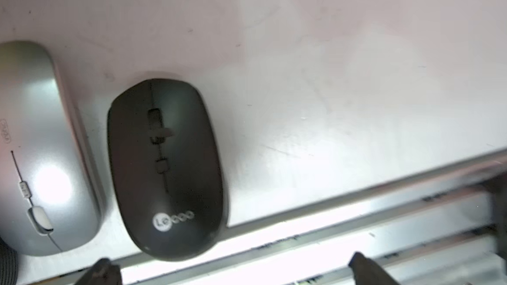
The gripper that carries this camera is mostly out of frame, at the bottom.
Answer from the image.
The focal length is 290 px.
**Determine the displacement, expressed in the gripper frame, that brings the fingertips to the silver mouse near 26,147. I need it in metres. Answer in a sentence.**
The fingertips will meet the silver mouse near 26,147 after a gripper-frame move of 0.103 m left, 0.006 m up and 0.061 m forward.

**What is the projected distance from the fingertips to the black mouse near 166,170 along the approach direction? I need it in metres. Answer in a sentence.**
The forward offset of the black mouse near 166,170 from the gripper's fingertips along the approach axis is 0.057 m.

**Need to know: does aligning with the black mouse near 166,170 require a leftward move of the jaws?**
yes

